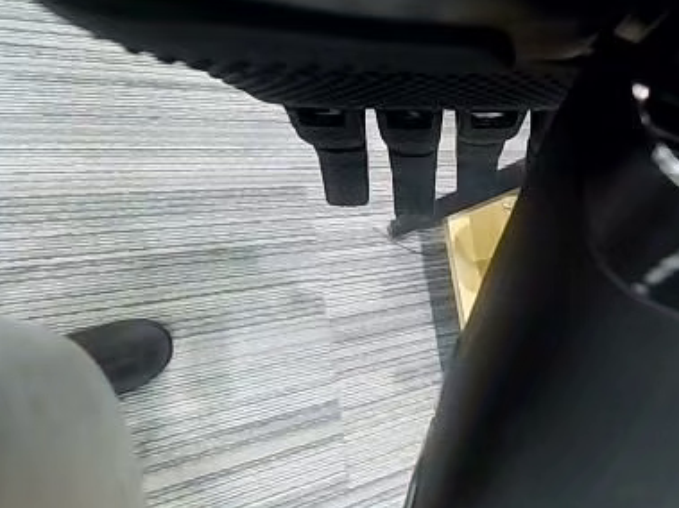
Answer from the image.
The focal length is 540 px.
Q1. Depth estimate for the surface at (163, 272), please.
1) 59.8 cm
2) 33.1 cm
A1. 1)

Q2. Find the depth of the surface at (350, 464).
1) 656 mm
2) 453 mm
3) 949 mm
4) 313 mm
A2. 1)

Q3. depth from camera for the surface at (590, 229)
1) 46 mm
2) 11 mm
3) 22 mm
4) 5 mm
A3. 1)

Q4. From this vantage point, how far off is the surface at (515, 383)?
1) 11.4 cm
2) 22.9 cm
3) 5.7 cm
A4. 3)

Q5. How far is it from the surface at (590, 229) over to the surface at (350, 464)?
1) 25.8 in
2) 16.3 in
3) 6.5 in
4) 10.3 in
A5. 1)

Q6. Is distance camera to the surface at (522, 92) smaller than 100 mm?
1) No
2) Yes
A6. 2)

